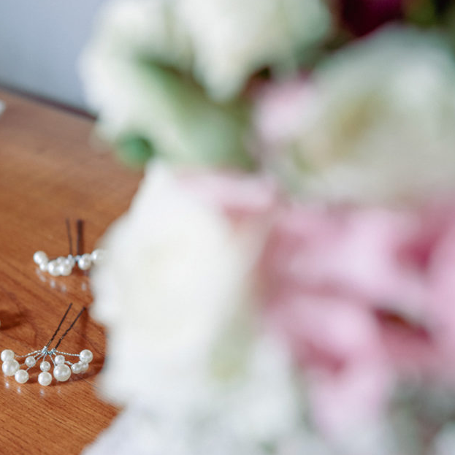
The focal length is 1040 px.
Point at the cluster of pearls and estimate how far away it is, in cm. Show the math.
Position in the image: (44, 365)
Edge pixels: (1, 366), (91, 361)
Span in the image = √((91 − 1)² + (366 − 361)²) = 90 px
Physical span ≈ 4.1 cm
Depth = focal length × physical span ÷ span in the image = 1040 × 4.1 ÷ 90 = 47.4 cm
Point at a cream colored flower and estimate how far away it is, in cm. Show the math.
Position in the image: (188, 315)
Edge pixels: (147, 169), (247, 438)
Span in the image = √((247 − 147)² + (438 − 169)²) = 287 px
Physical span ≈ 8.2 cm
Depth = focal length × physical span ÷ span in the image = 1040 × 8.2 ÷ 287 = 29.7 cm
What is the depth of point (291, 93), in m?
0.289
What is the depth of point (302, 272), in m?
0.289
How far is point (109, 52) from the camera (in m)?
0.297
